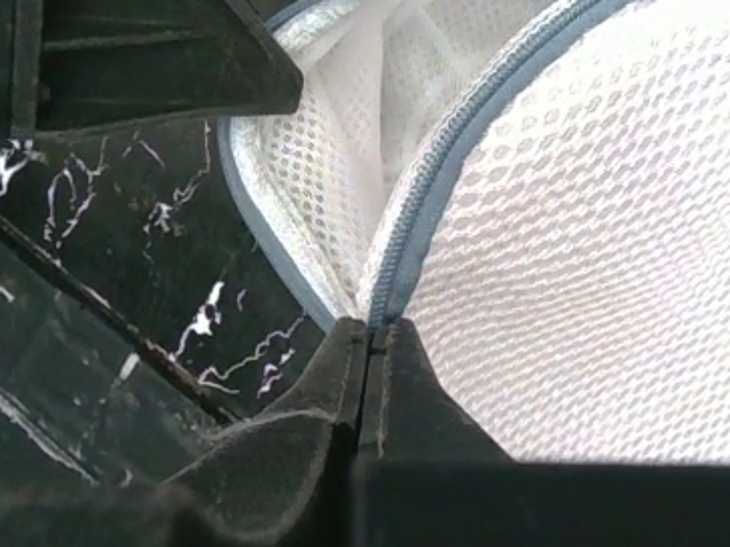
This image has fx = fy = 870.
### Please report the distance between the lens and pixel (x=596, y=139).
0.153 meters.

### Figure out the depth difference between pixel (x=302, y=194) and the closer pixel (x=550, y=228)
0.090 meters.

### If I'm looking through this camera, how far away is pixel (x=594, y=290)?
0.171 meters.

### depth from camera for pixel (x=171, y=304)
0.402 meters.

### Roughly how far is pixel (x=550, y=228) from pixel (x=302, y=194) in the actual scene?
0.105 meters.

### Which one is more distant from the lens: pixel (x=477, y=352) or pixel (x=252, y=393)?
Pixel (x=252, y=393).

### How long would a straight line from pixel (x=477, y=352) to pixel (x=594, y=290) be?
0.027 meters.

